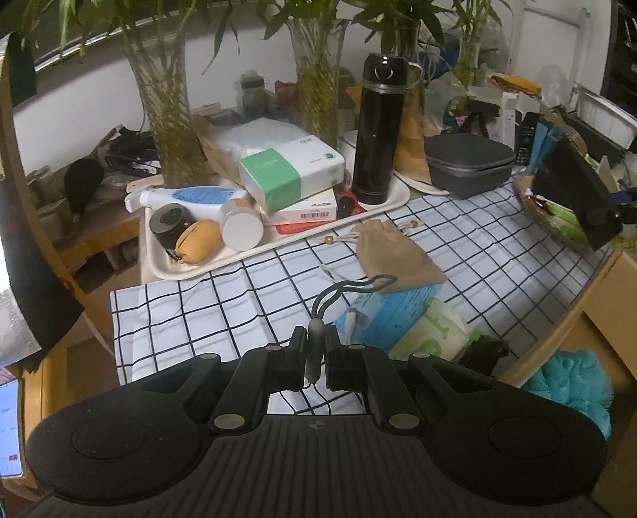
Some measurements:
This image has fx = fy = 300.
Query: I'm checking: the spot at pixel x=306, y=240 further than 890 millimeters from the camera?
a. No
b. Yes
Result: a.
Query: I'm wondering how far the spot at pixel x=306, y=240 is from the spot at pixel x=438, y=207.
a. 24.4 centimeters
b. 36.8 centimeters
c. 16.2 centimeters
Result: a.
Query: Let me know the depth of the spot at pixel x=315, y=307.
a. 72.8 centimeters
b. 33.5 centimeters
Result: b.
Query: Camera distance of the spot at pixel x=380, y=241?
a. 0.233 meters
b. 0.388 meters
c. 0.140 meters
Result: b.
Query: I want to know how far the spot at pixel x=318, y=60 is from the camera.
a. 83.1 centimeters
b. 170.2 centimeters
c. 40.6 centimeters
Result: c.
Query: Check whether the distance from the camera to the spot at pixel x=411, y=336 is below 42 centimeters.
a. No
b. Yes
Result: b.
